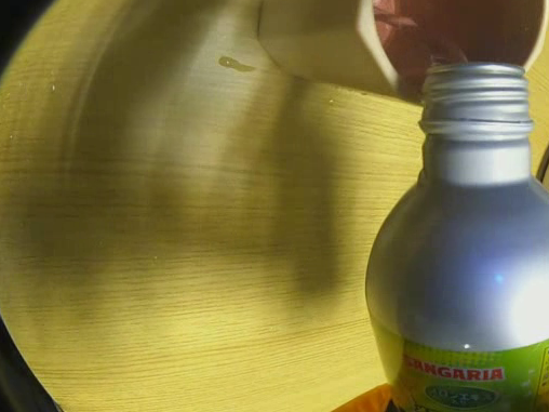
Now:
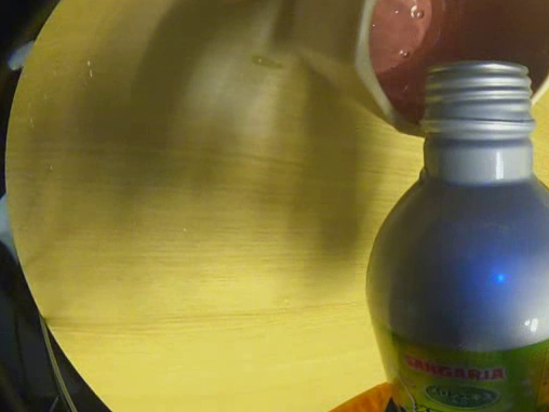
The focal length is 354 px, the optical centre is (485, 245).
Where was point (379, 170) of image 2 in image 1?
[357, 176]
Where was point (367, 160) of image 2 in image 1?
[344, 166]
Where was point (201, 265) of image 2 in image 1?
[181, 295]
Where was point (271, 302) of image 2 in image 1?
[260, 330]
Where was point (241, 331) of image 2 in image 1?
[232, 365]
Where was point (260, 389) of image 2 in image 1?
out of view
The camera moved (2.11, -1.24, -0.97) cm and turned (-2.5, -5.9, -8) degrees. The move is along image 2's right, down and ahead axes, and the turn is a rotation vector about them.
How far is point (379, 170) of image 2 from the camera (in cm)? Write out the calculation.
Match in image 1: (357, 176)
Lens distortion: too large to triangulate
Estimated depth ≈ 23.8 cm
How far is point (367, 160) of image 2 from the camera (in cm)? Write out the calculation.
Match in image 1: (344, 166)
Lens distortion: too large to triangulate
Estimated depth ≈ 22.7 cm
